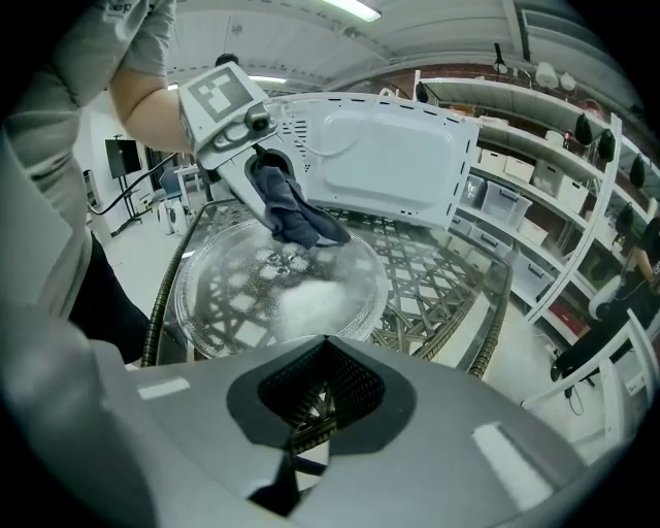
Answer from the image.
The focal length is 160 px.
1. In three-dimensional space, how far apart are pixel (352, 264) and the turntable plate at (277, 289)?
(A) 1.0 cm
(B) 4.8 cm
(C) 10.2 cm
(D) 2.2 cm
(C) 10.2 cm
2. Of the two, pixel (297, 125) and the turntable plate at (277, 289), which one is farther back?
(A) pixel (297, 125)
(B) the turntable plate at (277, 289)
(A) pixel (297, 125)
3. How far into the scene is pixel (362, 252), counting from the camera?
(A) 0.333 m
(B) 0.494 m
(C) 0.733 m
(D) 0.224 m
(D) 0.224 m
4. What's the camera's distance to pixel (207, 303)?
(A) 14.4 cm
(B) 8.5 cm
(A) 14.4 cm
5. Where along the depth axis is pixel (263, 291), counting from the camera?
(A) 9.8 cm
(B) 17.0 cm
(B) 17.0 cm
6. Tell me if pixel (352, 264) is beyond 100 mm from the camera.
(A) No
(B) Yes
(B) Yes
